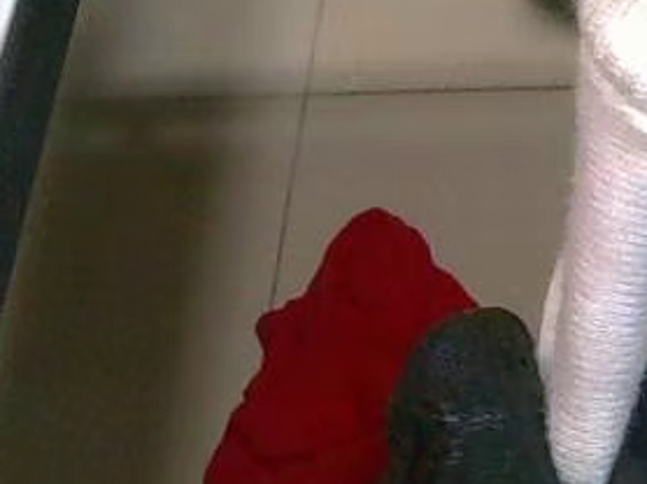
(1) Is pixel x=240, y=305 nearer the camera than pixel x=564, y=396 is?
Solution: No.
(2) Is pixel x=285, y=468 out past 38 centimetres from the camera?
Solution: Yes.
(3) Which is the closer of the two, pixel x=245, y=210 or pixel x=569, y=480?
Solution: Pixel x=569, y=480.
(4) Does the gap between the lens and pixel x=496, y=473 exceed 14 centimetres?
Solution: No.
